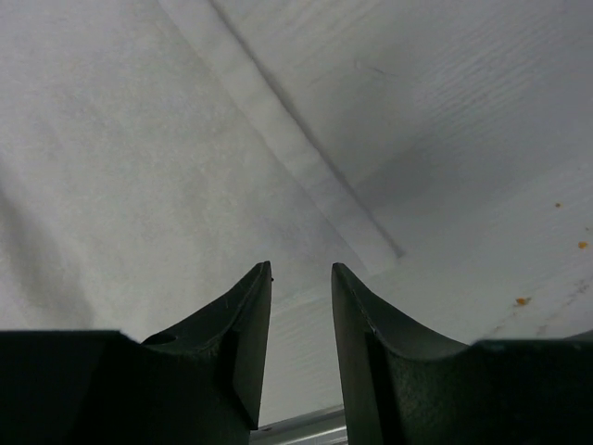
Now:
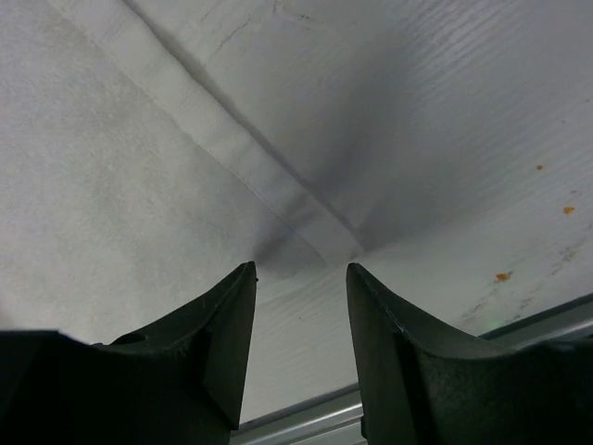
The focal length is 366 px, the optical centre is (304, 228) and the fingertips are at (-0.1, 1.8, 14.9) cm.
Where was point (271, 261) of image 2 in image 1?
[319, 264]
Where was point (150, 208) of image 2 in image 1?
[227, 207]
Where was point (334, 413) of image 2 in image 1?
[343, 427]
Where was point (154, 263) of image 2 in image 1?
[219, 256]
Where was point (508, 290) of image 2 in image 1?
[526, 315]
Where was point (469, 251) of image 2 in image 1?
[492, 274]
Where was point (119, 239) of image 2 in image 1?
[195, 231]
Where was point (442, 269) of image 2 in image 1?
[467, 288]
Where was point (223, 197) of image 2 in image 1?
[289, 203]
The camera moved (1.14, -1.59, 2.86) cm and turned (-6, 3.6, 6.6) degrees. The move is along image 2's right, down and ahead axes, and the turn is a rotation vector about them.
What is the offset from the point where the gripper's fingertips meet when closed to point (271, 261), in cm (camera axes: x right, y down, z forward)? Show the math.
Match in image 1: (319, 264)
Lens distortion: small
Corrected for the turn = (319, 264) rotated by (6, -3.6, -6.6) degrees = (298, 225)
Disparity in y = 225 − 261 = -36 px
Pixels from centre = 225 − 228 = -3 px
Depth = (focal length × move down − pixels from centre × move ahead) ÷ disparity = (366 × (-1.59) − (-3) × 2.86) ÷ (-36) = (-581.94 − (-8.58)) ÷ (-36) = -573.36 ÷ (-36) = 15.9 cm
Right of the camera = (x − centre x) × depth ÷ focal length = (271 − 304) × 15.9 ÷ 366 = -1.4 cm
Down from the camera = (y − centre y) × depth ÷ focal length = (261 − 228) × 15.9 ÷ 366 = 1.4 cm
From the fingertips = (right, down, depth) − fingertips = (-1.4, 1.4, 15.9) − (-0.1, 1.8, 14.9) = (-1.3, -0.4, 1.0) cm
Between the fingers? maybe
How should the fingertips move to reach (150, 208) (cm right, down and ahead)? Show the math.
Match in image 1: (227, 207)
Lens distortion: small
Corrected for the turn = (227, 207) rotated by (6, -3.6, -6.6) degrees = (198, 178)
Disparity in x = 198 − 150 = 48 px
Pixels from centre = 198 − 304 = -106 px
Depth = (focal length × move right − pixels from centre × move ahead) ÷ disparity = (366 × 1.14 − (-106) × 2.86) ÷ 48 = (417.24 − (-303.16)) ÷ 48 = 720.4 ÷ 48 = 15.0 cm
Right of the camera = (x − centre x) × depth ÷ focal length = (150 − 304) × 15.0 ÷ 366 = -6.3 cm
Down from the camera = (y − centre y) × depth ÷ focal length = (208 − 228) × 15.0 ÷ 366 = -0.8 cm
From the fingertips = (right, down, depth) − fingertips = (-6.3, -0.8, 15.0) − (-0.1, 1.8, 14.9) = (-6.2, -2.6, 0.1) cm
Between the fingers? no
